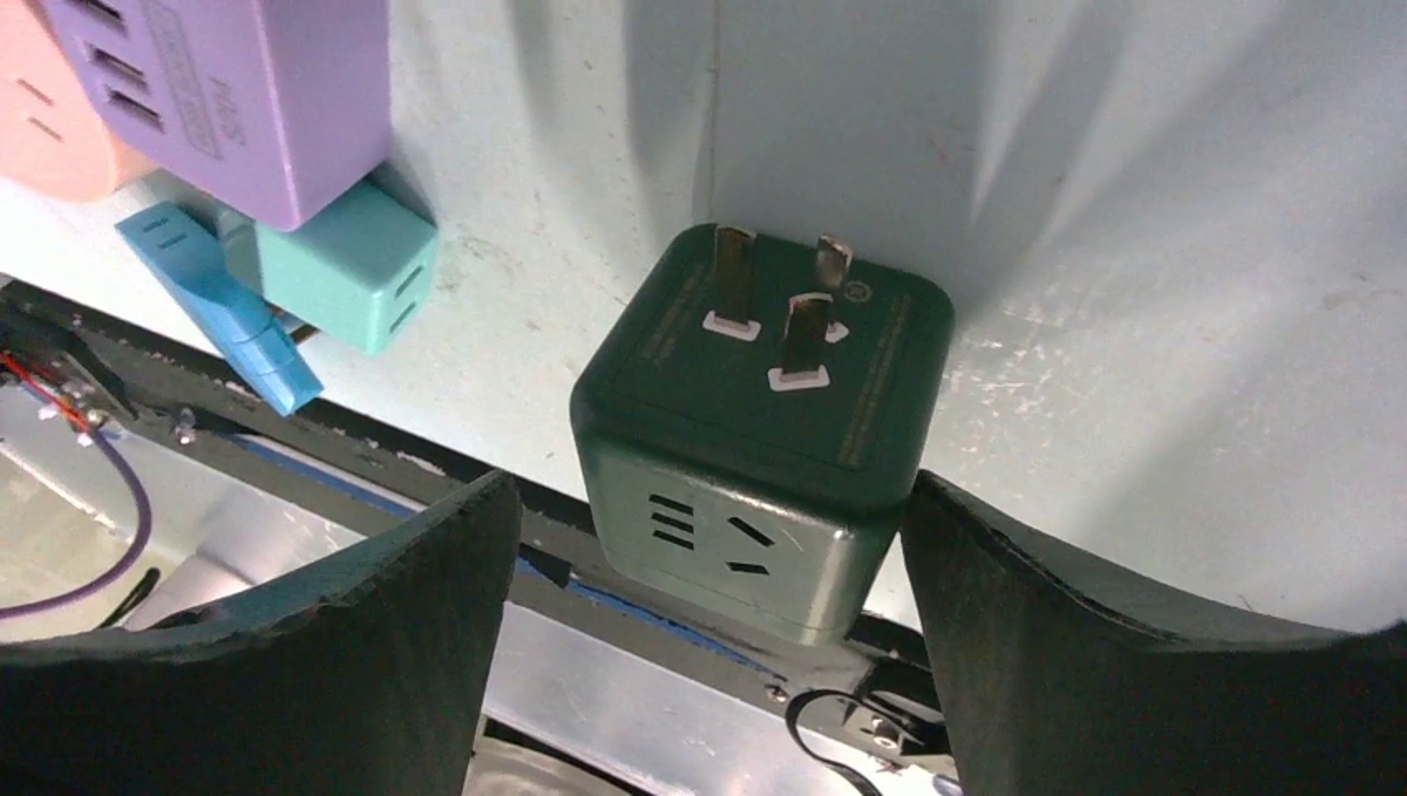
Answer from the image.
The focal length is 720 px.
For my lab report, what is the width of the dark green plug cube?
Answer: 5.7 centimetres
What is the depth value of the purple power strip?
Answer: It's roughly 12.6 centimetres from the lens.
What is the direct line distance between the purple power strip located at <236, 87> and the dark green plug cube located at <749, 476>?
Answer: Somewhere around 11.4 centimetres.
